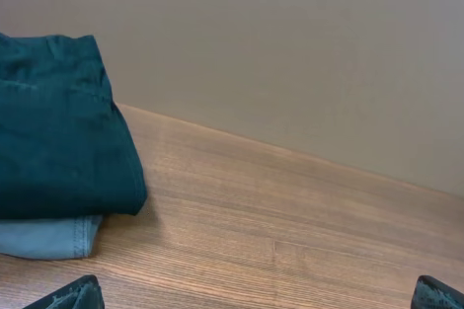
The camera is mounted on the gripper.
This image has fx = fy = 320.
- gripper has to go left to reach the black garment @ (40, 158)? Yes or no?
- yes
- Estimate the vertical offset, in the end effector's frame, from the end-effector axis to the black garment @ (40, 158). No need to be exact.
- Move the gripper 3 cm down.
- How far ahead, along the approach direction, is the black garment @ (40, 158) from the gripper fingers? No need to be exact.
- Close to 17 cm.
